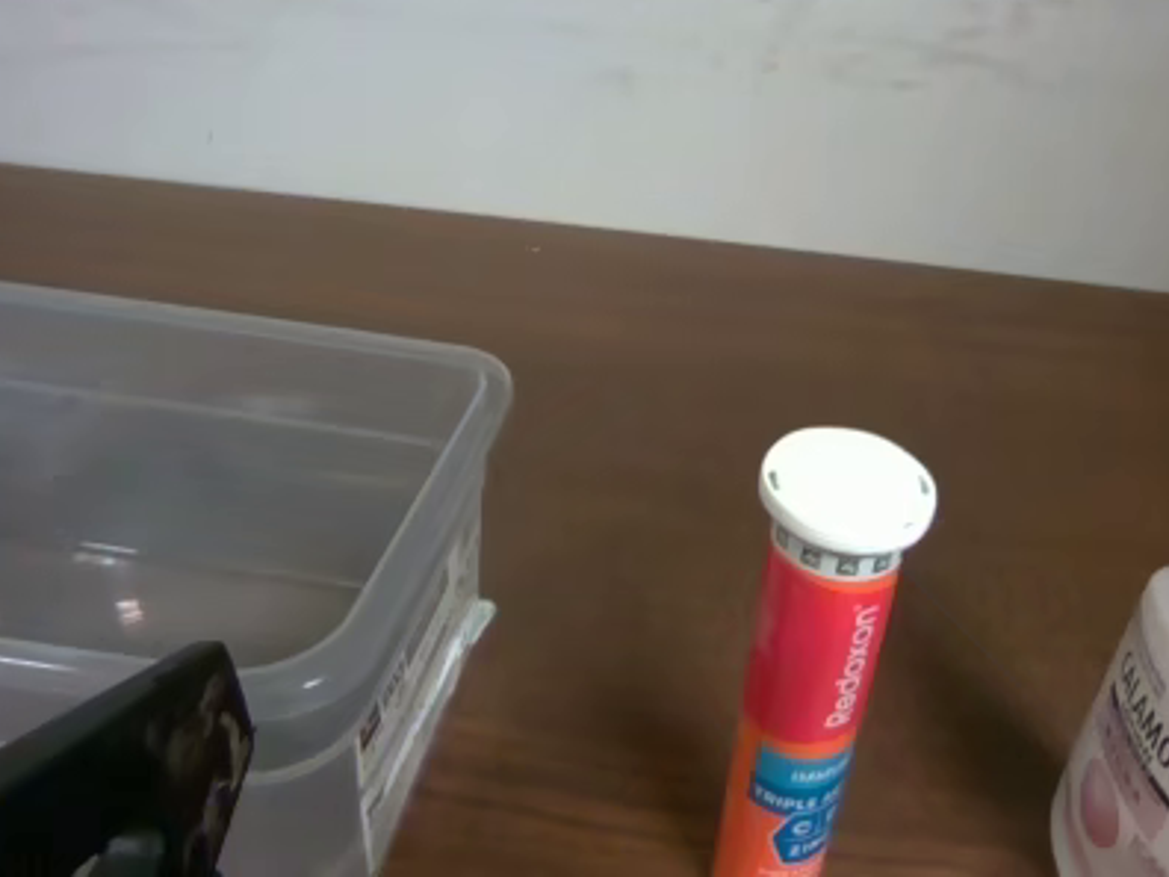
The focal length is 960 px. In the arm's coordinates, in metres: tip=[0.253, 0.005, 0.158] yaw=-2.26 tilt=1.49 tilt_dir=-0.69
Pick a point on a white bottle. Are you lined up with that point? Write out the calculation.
White bottle: at (1158, 816)
Going straight down, the gripper lands: below the image
Gap right in the image ~ 0.116 m
Gap up in the image ~ 0.073 m
Image right, in the arm's axes = (cos(yaw), sin(yaw)) = (cos(-2.26), sin(-2.26)) = (-0.636, -0.772)
Image up, in the arm's axes = (-sin(yaw), cos(yaw)) = (0.772, -0.636)
Move = gap right * image right + gap up * image up = 0.116 * (-0.636, -0.772) + 0.073 * (0.772, -0.636) = (-0.017, -0.136) m
New position = tip + move = (0.253, 0.005) + (-0.017, -0.136) = (0.236, -0.131) m
Length of the move = sqrt((-0.017)**2 + (-0.136)**2) = 0.137 m
Lined up (within 0.02 m)? 0.137 >= 0.02, so no
